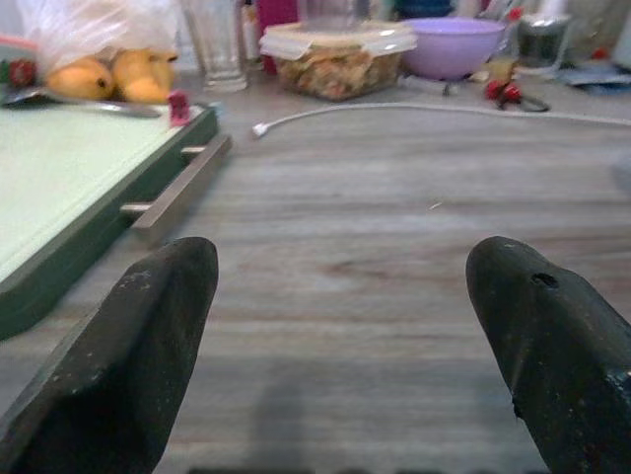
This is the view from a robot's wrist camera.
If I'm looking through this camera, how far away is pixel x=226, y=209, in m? Pixel x=226, y=209 sits about 0.262 metres away.
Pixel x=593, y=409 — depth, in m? The depth is 0.060 metres.
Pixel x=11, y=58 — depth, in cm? That's 39.3 centimetres.
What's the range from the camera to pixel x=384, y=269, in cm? The depth is 20.8 centimetres.
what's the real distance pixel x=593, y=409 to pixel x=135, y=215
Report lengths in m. approx 0.236 metres
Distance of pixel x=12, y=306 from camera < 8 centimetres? nope
